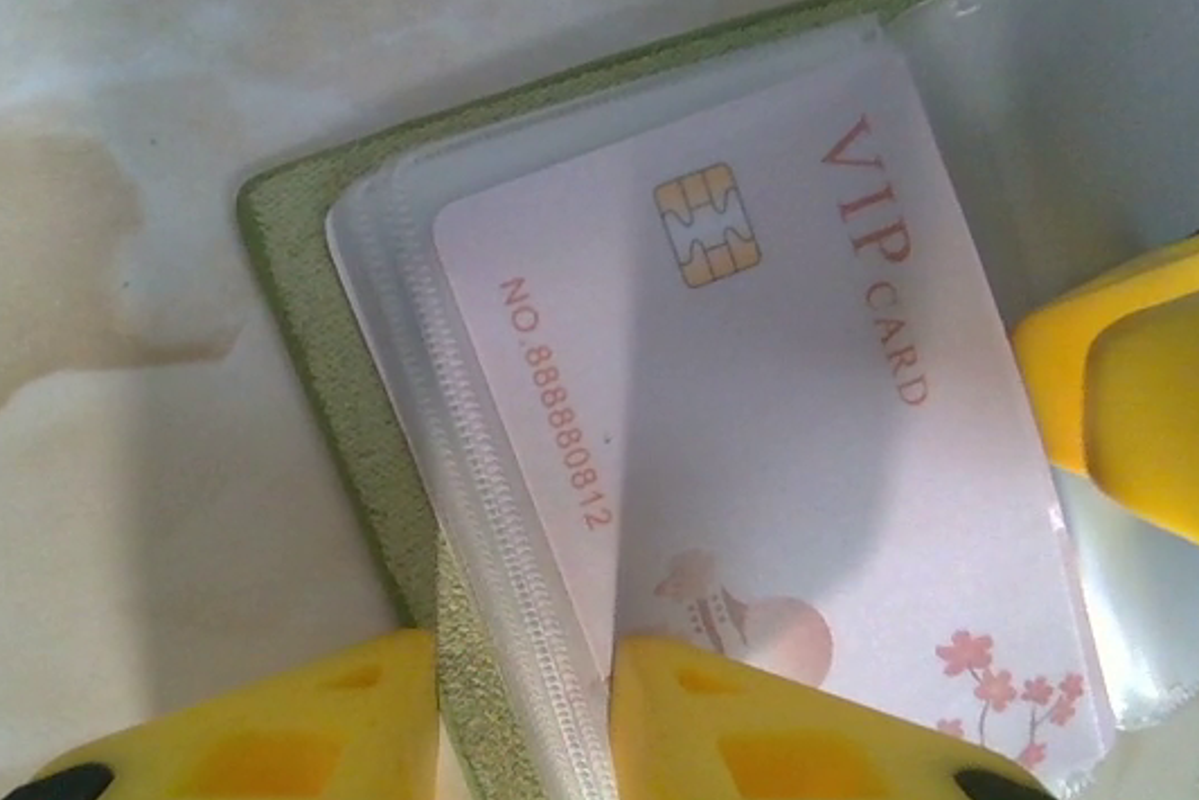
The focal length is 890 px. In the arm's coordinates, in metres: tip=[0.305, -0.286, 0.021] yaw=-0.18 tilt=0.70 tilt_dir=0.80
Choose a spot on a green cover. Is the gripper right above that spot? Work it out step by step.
Green cover: pixel (285, 201)
Going straight down, the gripper lands at: (526, 675)
Offset right in the image ≈ -0.026 m
Offset up in the image ≈ 0.050 m
Image right, in the arm's axes = (cos(yaw), sin(yaw)) = (cos(-0.18), sin(-0.18)) = (0.984, -0.179)
Image up, in the arm's axes = (-sin(yaw), cos(yaw)) = (0.179, 0.984)
Move = offset right * image right + offset up * image up = -0.026 * (0.984, -0.179) + 0.050 * (0.179, 0.984) = (-0.017, 0.054) m
Goal = tip + move = (0.305, -0.286) + (-0.017, 0.054) = (0.288, -0.232) m
Distance to move = sqrt((-0.017)^2 + 0.054^2) = 0.057 m
Lined up (within 0.02 m)? 0.057 >= 0.02, so no
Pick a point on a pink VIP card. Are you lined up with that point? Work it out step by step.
Pink VIP card: pixel (731, 318)
Going straight down, the gripper lands at: (526, 675)
Offset right in the image ≈ 0.018 m
Offset up in the image ≈ 0.038 m
Image right, in the arm's axes = (cos(yaw), sin(yaw)) = (cos(-0.18), sin(-0.18)) = (0.984, -0.179)
Image up, in the arm's axes = (-sin(yaw), cos(yaw)) = (0.179, 0.984)
Move = offset right * image right + offset up * image up = 0.018 * (0.984, -0.179) + 0.038 * (0.179, 0.984) = (0.025, 0.034) m
Goal = tip + move = (0.305, -0.286) + (0.025, 0.034) = (0.330, -0.252) m
Distance to move = sqrt(0.025^2 + 0.034^2) = 0.042 m
Lined up (within 0.02 m)? 0.042 >= 0.02, so no
